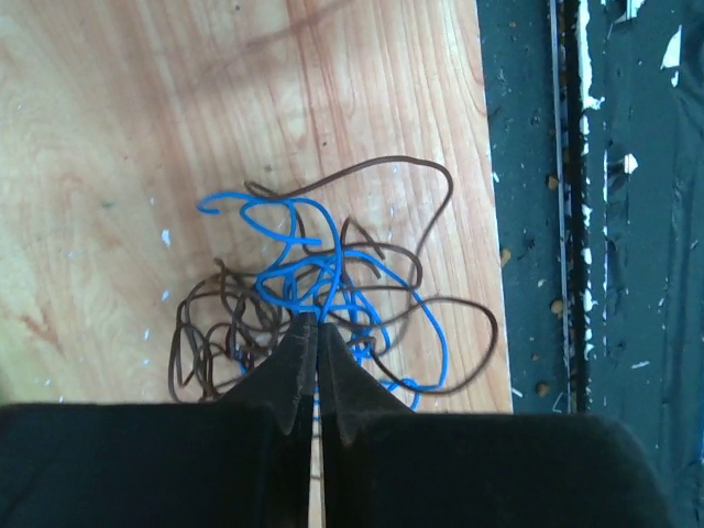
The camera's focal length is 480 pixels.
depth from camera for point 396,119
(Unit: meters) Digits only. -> 0.188
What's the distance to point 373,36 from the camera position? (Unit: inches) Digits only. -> 6.9
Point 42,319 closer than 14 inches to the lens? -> yes
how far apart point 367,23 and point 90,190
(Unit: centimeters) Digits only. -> 12.4
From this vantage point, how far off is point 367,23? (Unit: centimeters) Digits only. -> 17.5
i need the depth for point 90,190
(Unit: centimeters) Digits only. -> 18.0
